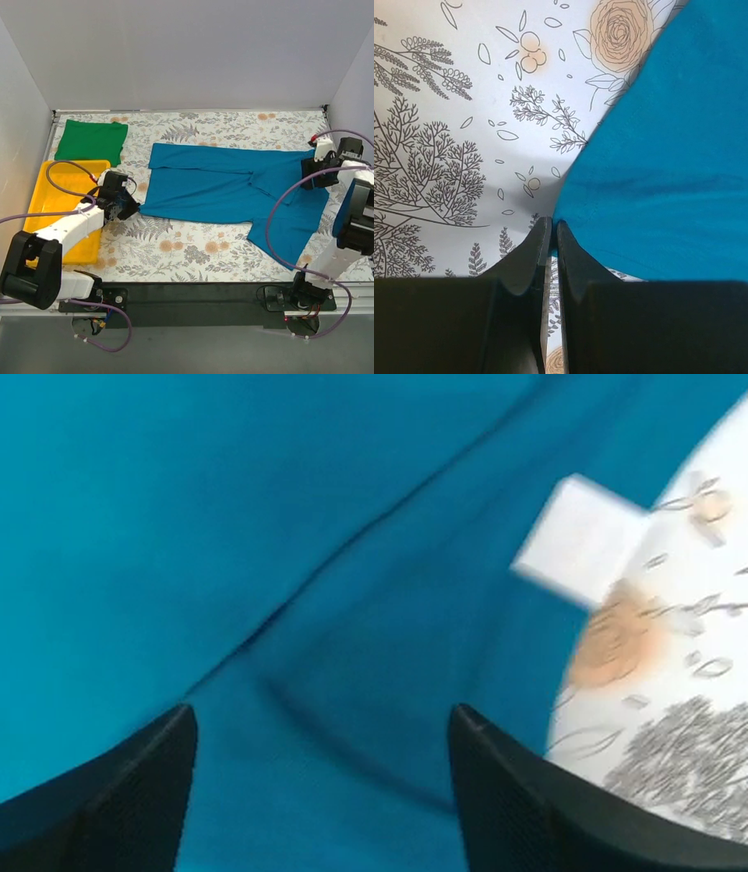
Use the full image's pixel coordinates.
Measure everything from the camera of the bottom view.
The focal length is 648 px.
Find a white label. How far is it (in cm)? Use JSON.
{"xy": [587, 541], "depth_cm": 16.1}
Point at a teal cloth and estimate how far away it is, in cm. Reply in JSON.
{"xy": [130, 481], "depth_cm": 16.3}
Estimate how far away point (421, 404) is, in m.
0.153
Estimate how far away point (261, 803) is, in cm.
18.7
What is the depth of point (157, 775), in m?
0.113
